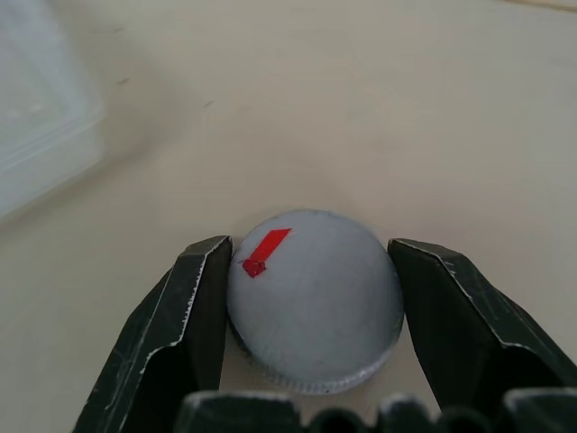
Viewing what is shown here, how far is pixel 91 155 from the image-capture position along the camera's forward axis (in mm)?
124

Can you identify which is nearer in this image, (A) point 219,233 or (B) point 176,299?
(B) point 176,299

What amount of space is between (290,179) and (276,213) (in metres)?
0.016

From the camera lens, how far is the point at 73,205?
0.381ft

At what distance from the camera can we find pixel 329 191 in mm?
123

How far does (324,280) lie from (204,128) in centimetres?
8.0

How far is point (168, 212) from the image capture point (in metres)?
0.116

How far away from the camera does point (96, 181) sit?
0.396 feet

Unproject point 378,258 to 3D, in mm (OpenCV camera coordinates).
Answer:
(25, 11, 94)

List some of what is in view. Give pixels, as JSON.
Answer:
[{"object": "tan tabletop", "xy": [406, 107]}]

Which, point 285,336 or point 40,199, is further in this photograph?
point 40,199

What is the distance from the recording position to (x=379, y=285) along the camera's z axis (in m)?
0.091

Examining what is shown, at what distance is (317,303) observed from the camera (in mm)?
86

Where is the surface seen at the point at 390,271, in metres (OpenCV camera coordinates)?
(0.028, 0.015, 0.094)

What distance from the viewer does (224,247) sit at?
9.2cm

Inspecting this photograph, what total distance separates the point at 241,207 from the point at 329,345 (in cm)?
5.3

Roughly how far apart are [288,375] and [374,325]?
24mm

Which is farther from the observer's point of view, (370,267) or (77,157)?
(77,157)
